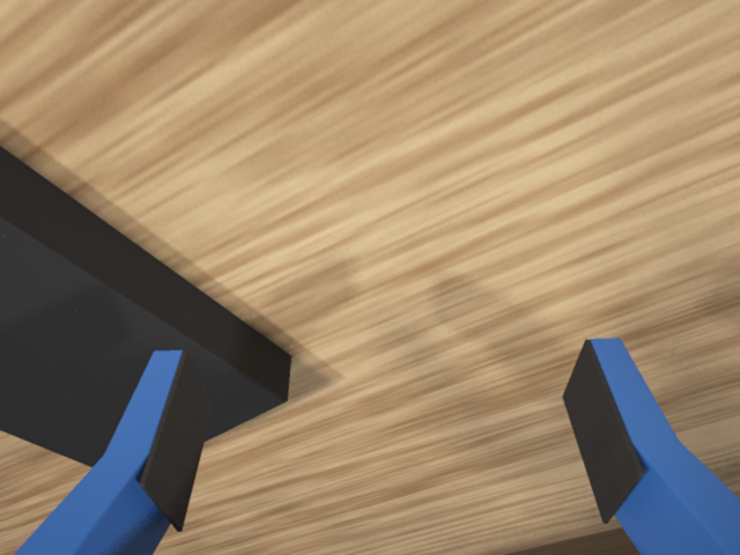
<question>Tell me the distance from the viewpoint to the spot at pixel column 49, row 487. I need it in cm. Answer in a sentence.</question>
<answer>In camera coordinates, the spot at pixel column 49, row 487 has a depth of 29.2 cm.</answer>
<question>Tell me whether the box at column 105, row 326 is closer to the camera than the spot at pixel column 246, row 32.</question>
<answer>no</answer>
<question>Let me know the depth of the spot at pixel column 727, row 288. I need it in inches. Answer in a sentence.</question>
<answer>The spot at pixel column 727, row 288 lies at roughly 8.0 in from the camera.</answer>
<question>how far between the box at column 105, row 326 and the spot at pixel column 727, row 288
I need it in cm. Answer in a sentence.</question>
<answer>The actual distance between the box at column 105, row 326 and the spot at pixel column 727, row 288 is close to 23.5 cm.</answer>
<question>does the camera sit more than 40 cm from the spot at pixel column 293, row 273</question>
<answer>no</answer>
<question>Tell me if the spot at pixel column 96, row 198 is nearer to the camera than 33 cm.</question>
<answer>yes</answer>
